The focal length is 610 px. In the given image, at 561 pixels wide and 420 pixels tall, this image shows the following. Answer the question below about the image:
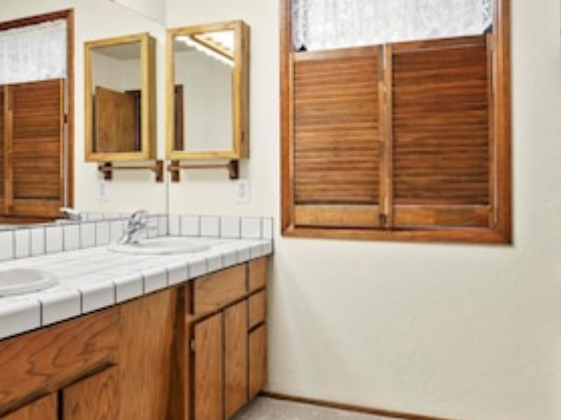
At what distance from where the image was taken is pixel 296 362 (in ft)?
9.95

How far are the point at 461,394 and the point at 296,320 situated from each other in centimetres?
77

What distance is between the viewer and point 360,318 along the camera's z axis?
2944mm

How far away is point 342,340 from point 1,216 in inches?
65.7

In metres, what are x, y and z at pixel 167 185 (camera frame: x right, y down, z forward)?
(-0.60, -0.13, 3.15)

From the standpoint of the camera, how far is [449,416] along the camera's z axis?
2.86m

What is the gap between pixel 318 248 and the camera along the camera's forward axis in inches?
118

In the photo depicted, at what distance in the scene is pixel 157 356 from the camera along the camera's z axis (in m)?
2.05

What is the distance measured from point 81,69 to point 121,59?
0.99 feet

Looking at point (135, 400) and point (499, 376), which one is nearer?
point (135, 400)

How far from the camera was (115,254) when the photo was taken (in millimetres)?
2392

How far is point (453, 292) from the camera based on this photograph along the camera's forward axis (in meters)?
2.83

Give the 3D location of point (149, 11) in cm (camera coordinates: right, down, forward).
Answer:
(-67, -101, 302)

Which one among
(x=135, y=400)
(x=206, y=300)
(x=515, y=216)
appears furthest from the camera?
(x=515, y=216)

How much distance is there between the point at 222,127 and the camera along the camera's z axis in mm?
3020

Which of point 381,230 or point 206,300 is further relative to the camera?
point 381,230

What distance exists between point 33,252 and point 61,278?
23.7 inches

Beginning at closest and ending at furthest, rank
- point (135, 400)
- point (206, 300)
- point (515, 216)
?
1. point (135, 400)
2. point (206, 300)
3. point (515, 216)

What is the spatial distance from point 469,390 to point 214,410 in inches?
45.2

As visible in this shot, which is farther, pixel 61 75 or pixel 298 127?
pixel 298 127

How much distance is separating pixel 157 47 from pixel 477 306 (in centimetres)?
194

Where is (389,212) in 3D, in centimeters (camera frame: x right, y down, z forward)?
(47, 1, 288)

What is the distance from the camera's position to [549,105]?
2.70 m
